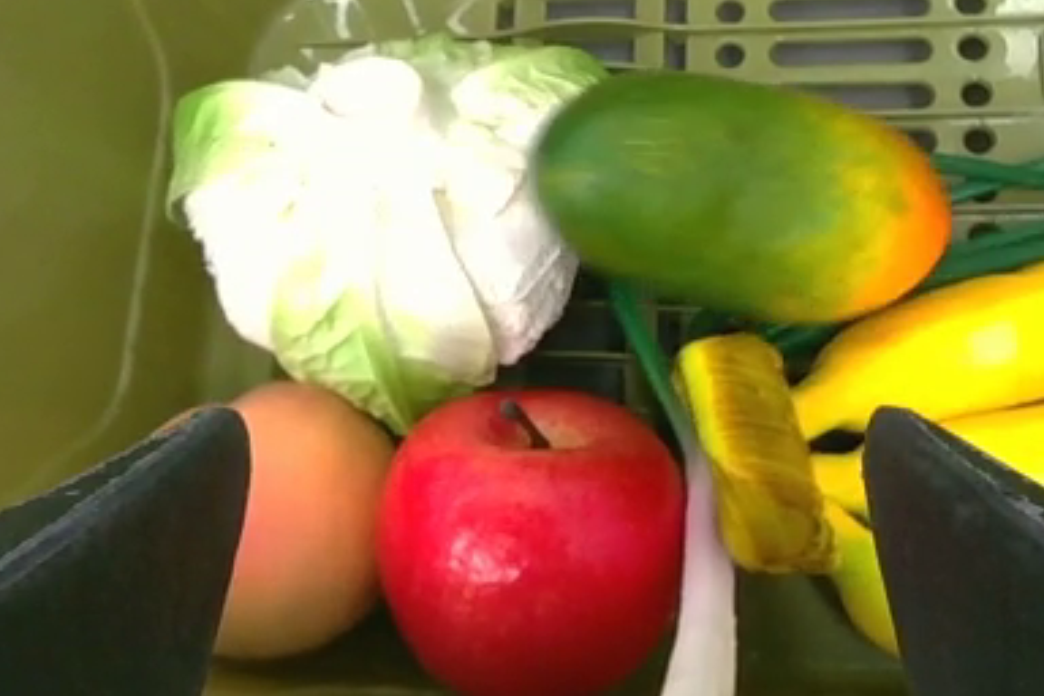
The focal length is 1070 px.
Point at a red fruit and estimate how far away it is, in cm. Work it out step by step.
Location: (523, 555)
Opposite edges: (379, 550), (681, 550)
Apparent span = 681 - 379 = 302 px
Real span ≈ 6.9 cm
Distance from the camera = focal length · real span / apparent span = 1070 · 6.9 / 302 = 24.4 cm
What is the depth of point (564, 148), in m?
0.250
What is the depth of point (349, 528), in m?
0.261
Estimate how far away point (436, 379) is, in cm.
26.6
